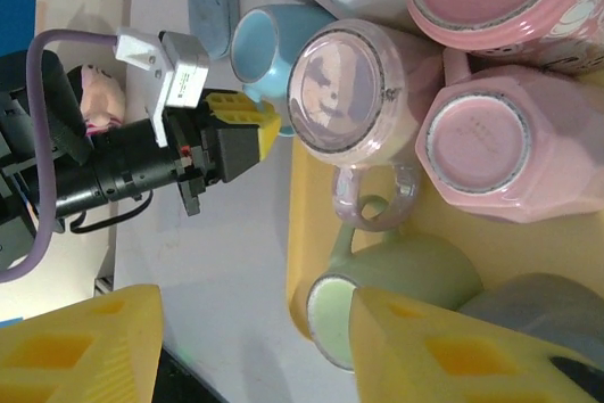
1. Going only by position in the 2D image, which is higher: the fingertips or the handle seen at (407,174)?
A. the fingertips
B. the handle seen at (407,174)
B.
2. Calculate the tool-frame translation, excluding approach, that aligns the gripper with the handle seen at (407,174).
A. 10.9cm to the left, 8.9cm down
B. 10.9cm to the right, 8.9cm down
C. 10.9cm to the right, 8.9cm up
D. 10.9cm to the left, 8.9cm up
B.
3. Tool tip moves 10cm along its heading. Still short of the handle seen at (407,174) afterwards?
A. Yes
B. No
A.
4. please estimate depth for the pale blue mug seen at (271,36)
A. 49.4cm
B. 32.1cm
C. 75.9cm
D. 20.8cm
B.
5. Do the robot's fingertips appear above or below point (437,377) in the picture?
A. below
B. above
B.
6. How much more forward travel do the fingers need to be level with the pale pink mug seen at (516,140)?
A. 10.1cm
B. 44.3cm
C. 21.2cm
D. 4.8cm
A.
